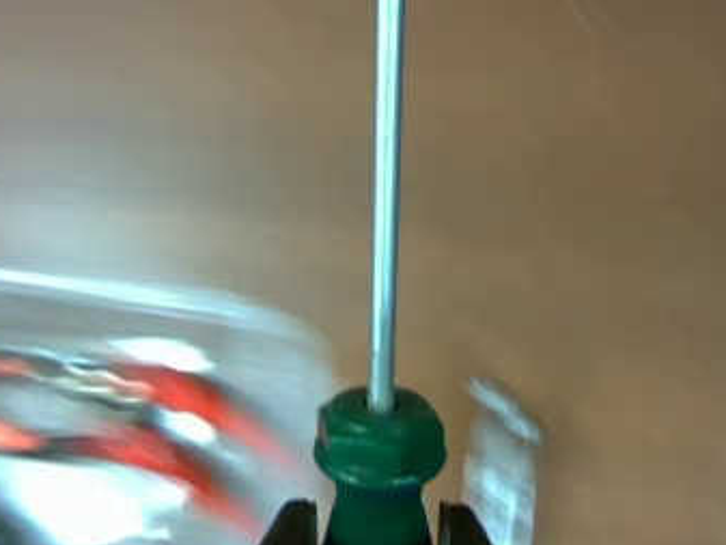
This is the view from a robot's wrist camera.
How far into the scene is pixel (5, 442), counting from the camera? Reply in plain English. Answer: Depth: 38.7 cm.
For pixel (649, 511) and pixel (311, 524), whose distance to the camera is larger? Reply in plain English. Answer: The farther one is pixel (649, 511).
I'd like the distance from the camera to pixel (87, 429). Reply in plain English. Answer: That's 38.1 cm.
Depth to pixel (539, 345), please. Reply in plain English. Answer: Around 35.0 cm.
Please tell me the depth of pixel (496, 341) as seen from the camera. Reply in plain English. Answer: I'd estimate 35.5 cm.
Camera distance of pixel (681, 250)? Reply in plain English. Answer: I'd say 35.2 cm.
